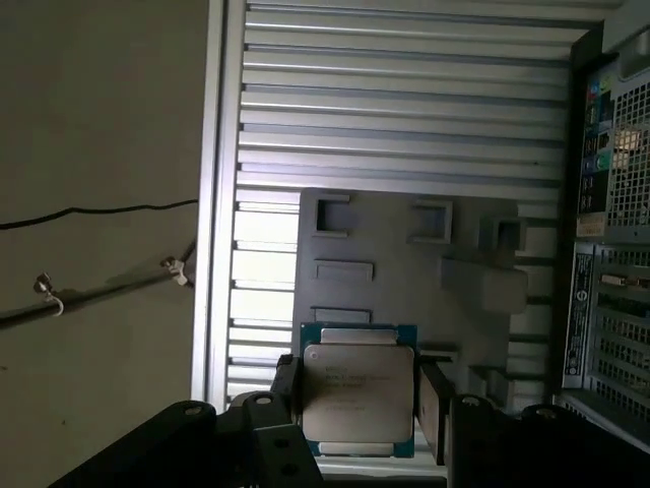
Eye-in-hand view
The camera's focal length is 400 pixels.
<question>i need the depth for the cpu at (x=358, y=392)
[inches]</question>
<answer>Roughly 6.1 inches from the viewpoint.</answer>
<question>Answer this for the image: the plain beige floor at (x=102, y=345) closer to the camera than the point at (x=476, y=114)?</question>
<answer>no</answer>
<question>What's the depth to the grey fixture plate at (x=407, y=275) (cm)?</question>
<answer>40.1 centimeters.</answer>
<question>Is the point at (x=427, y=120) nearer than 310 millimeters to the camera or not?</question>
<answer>no</answer>
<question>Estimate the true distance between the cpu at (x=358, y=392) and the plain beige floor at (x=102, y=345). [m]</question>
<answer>About 1.330 meters apart.</answer>
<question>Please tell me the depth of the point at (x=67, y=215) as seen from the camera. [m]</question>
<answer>That's 1.240 meters.</answer>
